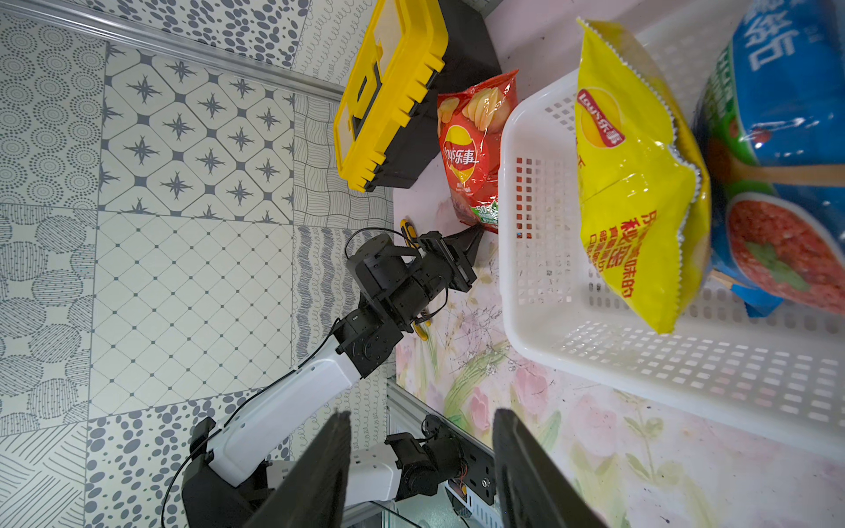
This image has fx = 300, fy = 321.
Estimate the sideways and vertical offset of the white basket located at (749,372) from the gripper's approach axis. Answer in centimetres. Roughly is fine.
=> right 24 cm, down 8 cm
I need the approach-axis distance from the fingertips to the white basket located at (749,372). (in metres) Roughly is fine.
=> ~0.10 m
